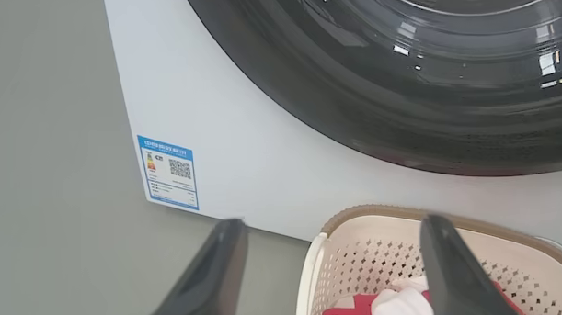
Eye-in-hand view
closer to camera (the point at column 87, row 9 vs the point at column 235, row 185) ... The point at column 235, row 185
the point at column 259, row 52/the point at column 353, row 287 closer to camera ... The point at column 259, row 52
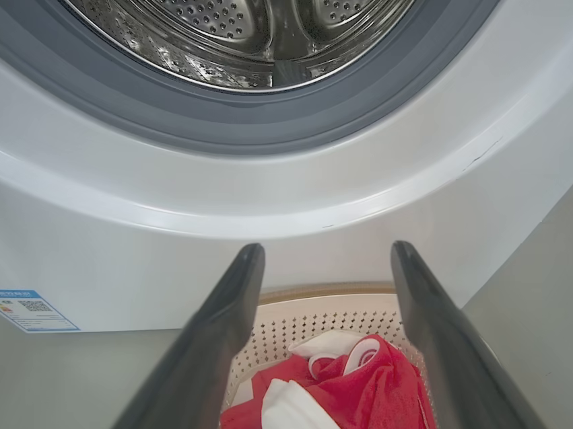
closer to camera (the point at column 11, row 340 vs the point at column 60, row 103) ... The point at column 60, row 103
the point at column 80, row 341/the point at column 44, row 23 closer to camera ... The point at column 44, row 23
